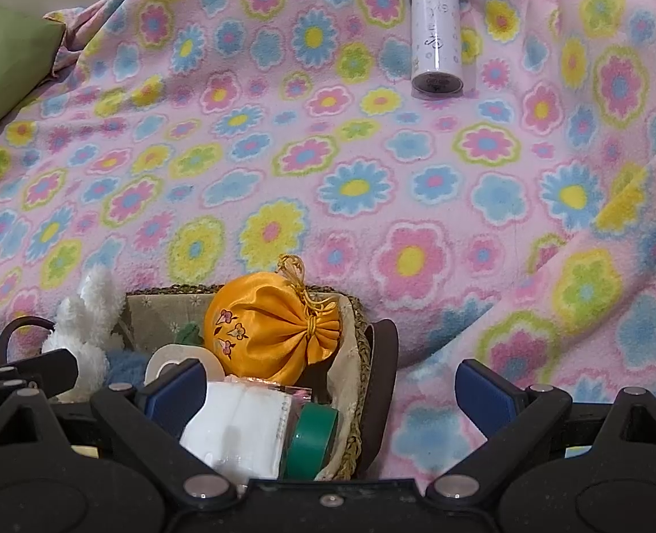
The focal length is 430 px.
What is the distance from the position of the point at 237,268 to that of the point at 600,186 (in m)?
0.301

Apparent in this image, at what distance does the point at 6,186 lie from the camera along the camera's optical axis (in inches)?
18.77

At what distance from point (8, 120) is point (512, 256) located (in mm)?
712

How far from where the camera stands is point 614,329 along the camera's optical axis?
0.250 meters

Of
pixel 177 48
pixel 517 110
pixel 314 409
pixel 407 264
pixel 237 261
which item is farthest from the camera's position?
pixel 177 48

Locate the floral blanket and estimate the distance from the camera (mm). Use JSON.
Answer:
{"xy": [323, 156], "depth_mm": 414}

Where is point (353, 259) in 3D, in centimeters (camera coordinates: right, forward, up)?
(1.9, 31.9, 0.5)

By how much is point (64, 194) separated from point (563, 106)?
0.570 meters

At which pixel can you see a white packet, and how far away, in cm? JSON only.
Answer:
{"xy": [238, 427], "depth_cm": 20.3}

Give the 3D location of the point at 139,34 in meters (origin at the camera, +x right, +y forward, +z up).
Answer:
(-0.293, 0.547, 0.358)

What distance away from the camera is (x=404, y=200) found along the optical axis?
349mm

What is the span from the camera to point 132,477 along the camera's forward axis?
0.051m

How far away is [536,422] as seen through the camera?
68 mm

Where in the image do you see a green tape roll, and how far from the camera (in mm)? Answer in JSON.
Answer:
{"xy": [314, 436], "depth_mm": 206}

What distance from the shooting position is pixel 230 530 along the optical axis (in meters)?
0.044

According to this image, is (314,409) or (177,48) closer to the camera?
(314,409)

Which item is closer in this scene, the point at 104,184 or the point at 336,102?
the point at 104,184

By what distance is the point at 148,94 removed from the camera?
560 millimetres

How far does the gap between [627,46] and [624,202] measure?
14.3 centimetres

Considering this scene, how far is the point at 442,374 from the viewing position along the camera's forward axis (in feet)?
0.910
